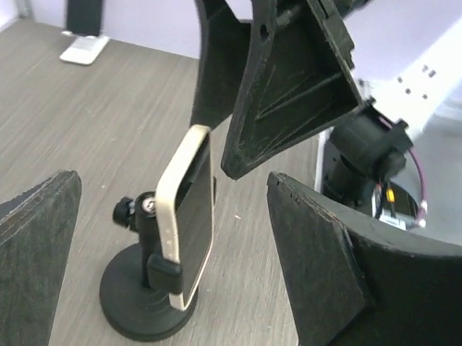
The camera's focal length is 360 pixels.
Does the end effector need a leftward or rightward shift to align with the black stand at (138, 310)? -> Left.
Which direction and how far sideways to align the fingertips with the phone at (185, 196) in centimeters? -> Right: 0.6 cm.
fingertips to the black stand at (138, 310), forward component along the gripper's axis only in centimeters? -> 2.0 cm.
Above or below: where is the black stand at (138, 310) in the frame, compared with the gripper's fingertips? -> Below.
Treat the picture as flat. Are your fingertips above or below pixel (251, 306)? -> Above.
